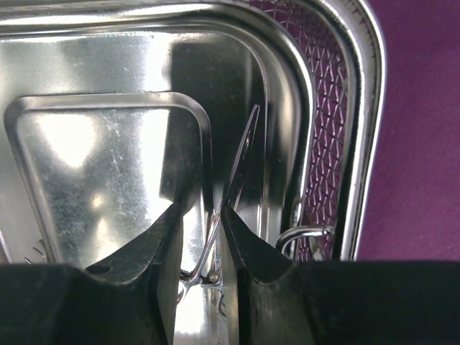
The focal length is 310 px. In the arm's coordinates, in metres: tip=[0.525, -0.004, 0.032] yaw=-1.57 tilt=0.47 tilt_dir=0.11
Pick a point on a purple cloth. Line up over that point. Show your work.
Purple cloth: at (441, 208)
Spot straight below the gripper: (200, 207)
Gap right in the image ≈ 0.120 m
Gap up in the image ≈ 0.000 m
Image right, in the arm's axes = (cos(yaw), sin(yaw)) = (cos(-1.57), sin(-1.57)) = (0.001, -1.000)
Image up, in the arm's axes = (-sin(yaw), cos(yaw)) = (1.000, 0.001)
Move = gap right × image right + gap up × image up = 0.120 × (0.001, -1.000) + 0.000 × (1.000, 0.001) = (0.000, -0.120) m
New position = tip + move = (0.525, -0.004) + (0.000, -0.120) = (0.525, -0.124) m
Length of the move = √(0.000² + (-0.120)²) = 0.120 m
Already lined up (within 0.02 m)? 0.120 ≥ 0.02, so no
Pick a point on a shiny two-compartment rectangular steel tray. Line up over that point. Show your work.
Shiny two-compartment rectangular steel tray: at (94, 95)
Spot straight below the gripper: (200, 207)
Gap right in the image ≈ -0.044 m
Gap up in the image ≈ 0.055 m
Image right, in the arm's axes = (cos(yaw), sin(yaw)) = (cos(-1.57), sin(-1.57)) = (0.001, -1.000)
Image up, in the arm's axes = (-sin(yaw), cos(yaw)) = (1.000, 0.001)
Move = gap right × image right + gap up × image up = -0.044 × (0.001, -1.000) + 0.055 × (1.000, 0.001) = (0.055, 0.044) m
New position = tip + move = (0.525, -0.004) + (0.055, 0.044) = (0.580, 0.040) m
Length of the move = √(0.055² + 0.044²) = 0.070 m
Already lined up (within 0.02 m)? 0.070 ≥ 0.02, so no
